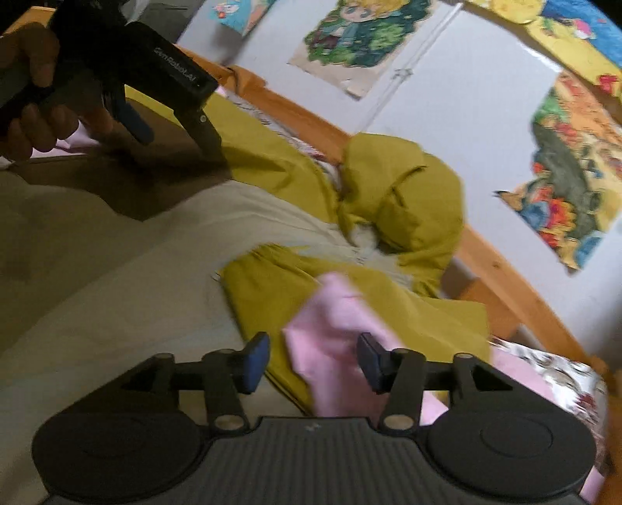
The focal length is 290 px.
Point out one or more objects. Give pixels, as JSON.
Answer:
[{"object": "jacket", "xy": [272, 291]}]

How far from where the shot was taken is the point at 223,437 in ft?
0.17

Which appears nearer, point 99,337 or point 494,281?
point 99,337

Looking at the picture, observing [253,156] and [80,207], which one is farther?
[253,156]

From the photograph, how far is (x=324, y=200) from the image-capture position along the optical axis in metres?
0.49

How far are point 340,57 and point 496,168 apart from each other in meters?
0.44

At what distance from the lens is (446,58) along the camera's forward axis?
17.65 inches

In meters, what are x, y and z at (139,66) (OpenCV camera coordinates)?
(-0.105, -0.121, 0.114)

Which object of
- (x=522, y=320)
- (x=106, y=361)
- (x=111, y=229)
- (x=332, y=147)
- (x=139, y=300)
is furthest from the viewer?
(x=332, y=147)

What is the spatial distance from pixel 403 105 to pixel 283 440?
63.1 cm

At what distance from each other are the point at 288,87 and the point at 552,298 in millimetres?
770

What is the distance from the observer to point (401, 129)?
0.53m

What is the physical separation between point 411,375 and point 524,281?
452mm

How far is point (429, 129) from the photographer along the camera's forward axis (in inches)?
19.61

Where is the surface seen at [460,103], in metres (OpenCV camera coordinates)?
(0.293, -0.339, 0.459)

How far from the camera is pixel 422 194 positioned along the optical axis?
0.41 meters

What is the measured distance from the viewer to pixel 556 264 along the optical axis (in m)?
0.41

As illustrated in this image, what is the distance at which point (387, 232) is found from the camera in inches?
17.07
